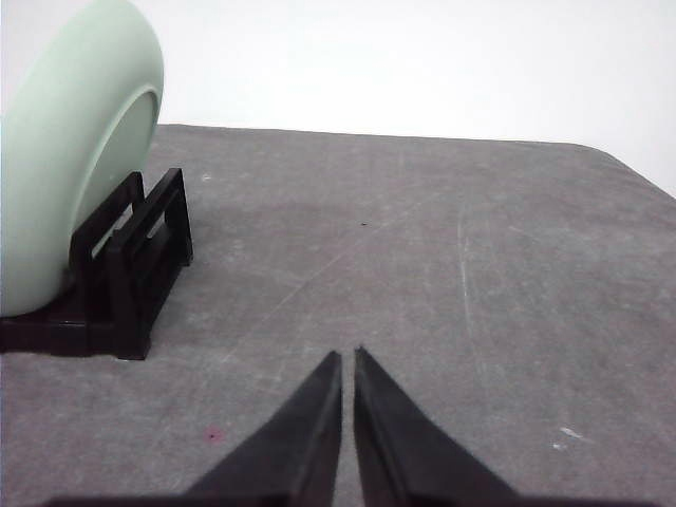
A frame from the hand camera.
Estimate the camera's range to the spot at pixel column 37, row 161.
20.9 centimetres.

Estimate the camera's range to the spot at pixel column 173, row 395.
26.9 centimetres.

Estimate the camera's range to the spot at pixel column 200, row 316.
33.0 centimetres.

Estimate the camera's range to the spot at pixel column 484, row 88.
68.8 centimetres.

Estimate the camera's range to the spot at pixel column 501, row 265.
41.3 centimetres.

